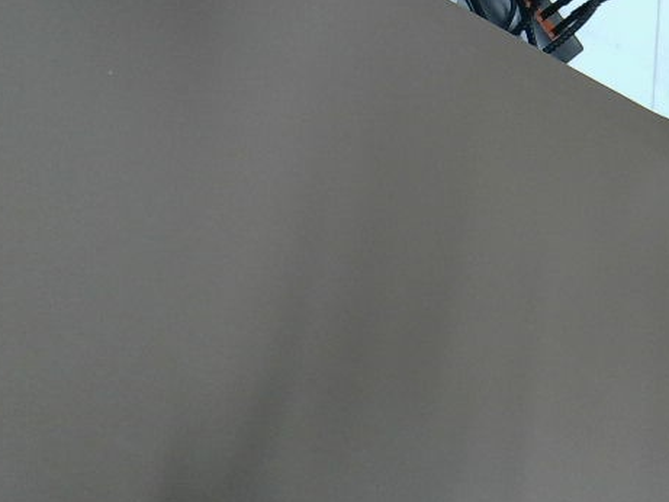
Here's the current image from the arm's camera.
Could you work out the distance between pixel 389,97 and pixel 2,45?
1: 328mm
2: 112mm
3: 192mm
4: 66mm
3

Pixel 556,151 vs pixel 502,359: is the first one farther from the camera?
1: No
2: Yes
2

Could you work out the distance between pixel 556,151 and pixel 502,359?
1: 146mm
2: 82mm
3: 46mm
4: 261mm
1

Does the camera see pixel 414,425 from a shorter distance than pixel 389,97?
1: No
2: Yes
2

